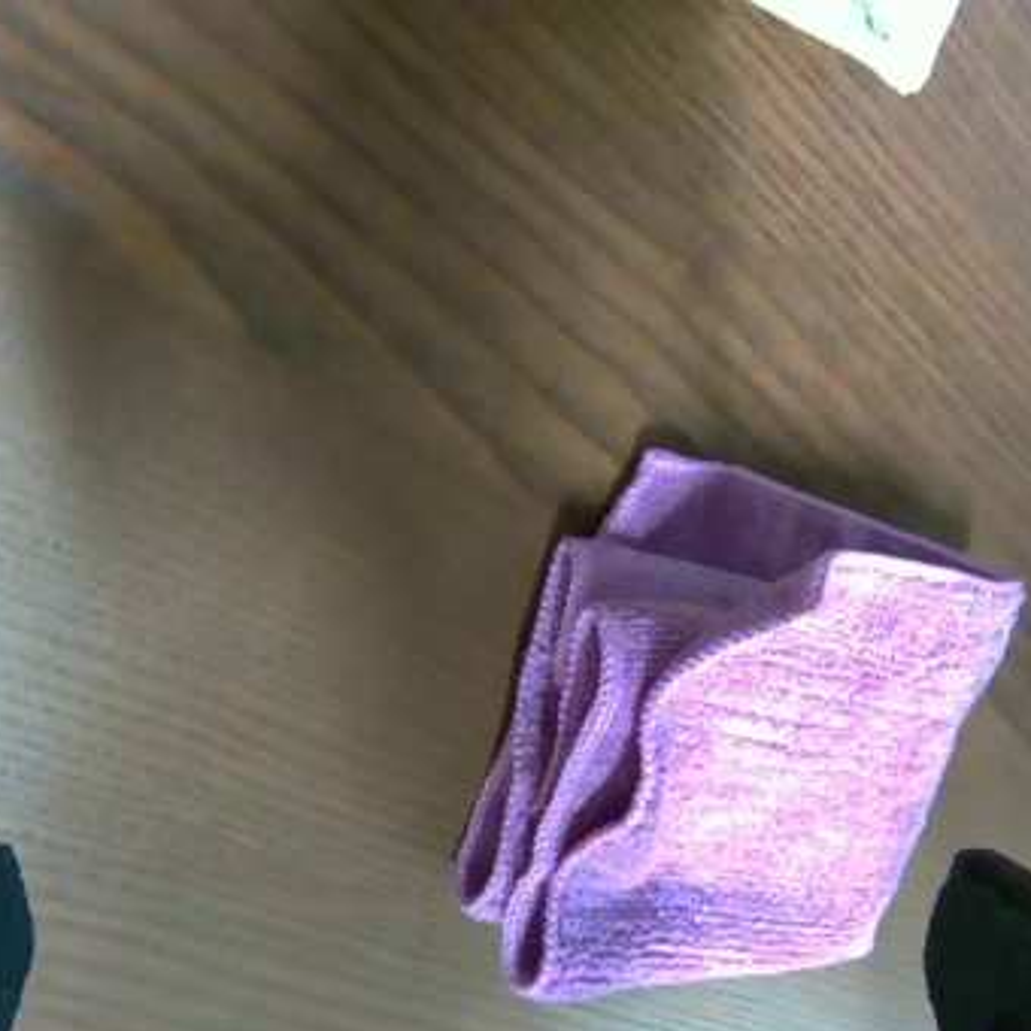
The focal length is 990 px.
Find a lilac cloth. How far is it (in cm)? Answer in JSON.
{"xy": [768, 641], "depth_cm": 22.5}
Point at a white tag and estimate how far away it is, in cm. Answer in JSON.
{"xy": [896, 43], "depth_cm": 23.4}
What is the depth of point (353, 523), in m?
0.224
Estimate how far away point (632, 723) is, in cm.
22.3
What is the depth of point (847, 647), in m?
0.236
